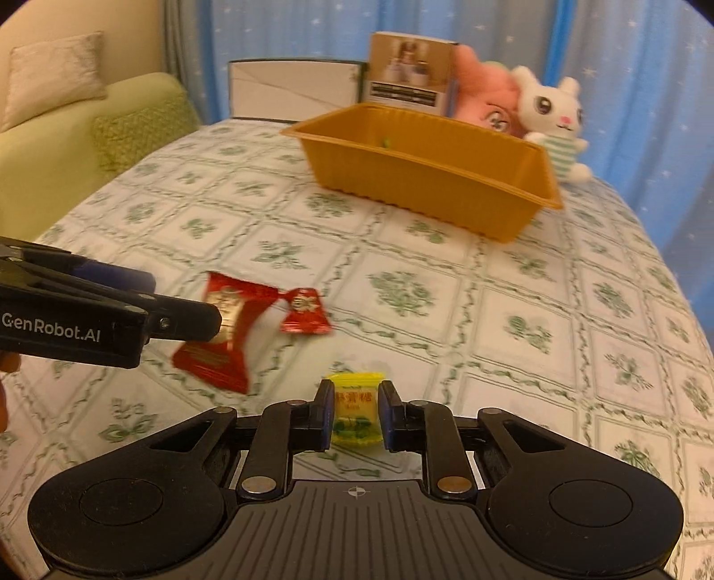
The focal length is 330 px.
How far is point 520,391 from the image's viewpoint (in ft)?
0.616

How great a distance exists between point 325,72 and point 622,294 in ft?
1.754

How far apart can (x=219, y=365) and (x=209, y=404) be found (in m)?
0.024

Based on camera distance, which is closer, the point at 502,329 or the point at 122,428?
the point at 122,428

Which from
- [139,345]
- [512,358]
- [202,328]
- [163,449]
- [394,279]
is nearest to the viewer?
[163,449]

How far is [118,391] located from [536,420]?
259 millimetres

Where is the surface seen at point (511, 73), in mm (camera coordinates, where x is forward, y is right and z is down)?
(408, 258, -390)

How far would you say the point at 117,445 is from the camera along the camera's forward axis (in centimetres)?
14.4

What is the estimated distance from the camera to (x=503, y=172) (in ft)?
1.285

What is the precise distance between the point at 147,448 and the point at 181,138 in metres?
0.597

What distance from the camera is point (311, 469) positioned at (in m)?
0.151

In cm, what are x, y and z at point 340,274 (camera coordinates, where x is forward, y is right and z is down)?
(25.5, -1.2, -2.6)

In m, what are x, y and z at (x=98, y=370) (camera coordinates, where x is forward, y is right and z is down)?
(0.175, -0.175, 0.042)

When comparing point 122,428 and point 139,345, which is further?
point 122,428

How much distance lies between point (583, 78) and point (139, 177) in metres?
0.809

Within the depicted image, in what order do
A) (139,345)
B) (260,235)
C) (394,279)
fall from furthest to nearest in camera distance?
(260,235)
(394,279)
(139,345)

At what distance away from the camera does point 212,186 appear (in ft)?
1.162

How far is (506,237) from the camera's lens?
0.953ft

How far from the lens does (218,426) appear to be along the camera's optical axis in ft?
0.254

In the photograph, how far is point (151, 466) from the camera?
5.5 cm

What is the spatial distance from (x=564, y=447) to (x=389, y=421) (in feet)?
0.173

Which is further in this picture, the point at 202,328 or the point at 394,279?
the point at 394,279

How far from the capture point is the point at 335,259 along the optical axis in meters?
0.267
